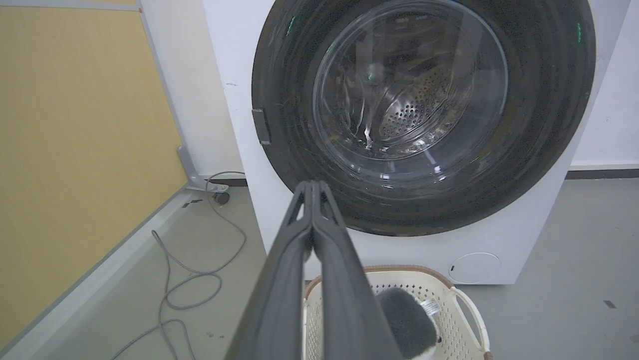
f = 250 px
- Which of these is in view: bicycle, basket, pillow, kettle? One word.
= Basket
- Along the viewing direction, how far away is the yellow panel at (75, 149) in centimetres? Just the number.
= 68.7
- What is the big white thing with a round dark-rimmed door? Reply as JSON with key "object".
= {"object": "washing machine"}
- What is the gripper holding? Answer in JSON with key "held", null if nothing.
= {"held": null}
